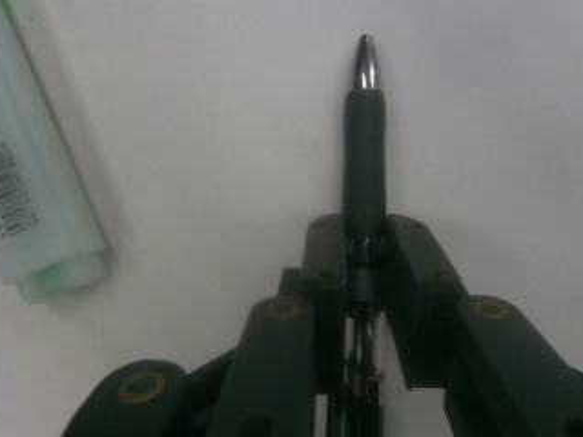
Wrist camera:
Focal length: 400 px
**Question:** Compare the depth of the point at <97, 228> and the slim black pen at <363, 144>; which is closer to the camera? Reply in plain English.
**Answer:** Comparing the point at <97, 228> with the slim black pen at <363, 144>, the nearer to the camera is the slim black pen at <363, 144>.

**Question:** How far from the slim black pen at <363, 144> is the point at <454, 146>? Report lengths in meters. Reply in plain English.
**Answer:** The distance from the point at <454, 146> to the slim black pen at <363, 144> is 0.039 meters.

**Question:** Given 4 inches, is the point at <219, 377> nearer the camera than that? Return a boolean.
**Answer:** True

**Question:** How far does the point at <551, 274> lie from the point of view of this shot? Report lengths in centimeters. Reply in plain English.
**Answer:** The camera is separated from the point at <551, 274> by 10.4 centimeters.

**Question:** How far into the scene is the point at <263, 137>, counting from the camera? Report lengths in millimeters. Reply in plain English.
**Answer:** Along the camera's viewing axis, the point at <263, 137> is 116 millimeters out.

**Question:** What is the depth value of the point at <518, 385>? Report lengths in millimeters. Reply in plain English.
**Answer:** In camera coordinates, the point at <518, 385> has a depth of 47 millimeters.

